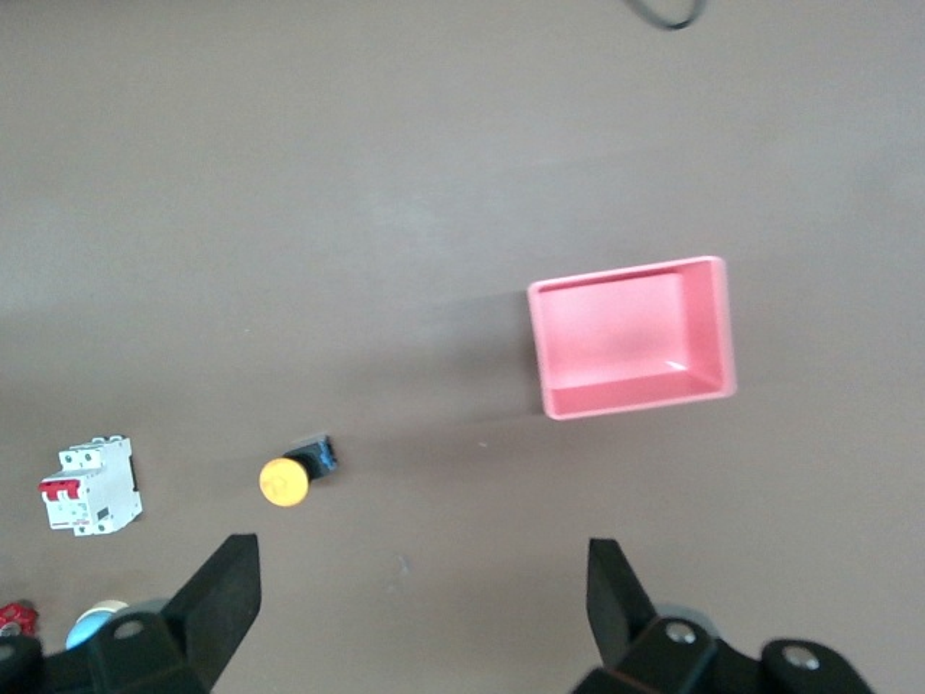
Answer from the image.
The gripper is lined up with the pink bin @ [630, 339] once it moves 0.160 meters to the right and 0.030 meters up.
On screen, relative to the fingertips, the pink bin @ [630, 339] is higher.
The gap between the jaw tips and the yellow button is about 0.307 meters.
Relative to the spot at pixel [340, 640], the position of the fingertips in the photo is higher.
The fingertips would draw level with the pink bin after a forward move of 0.335 meters.
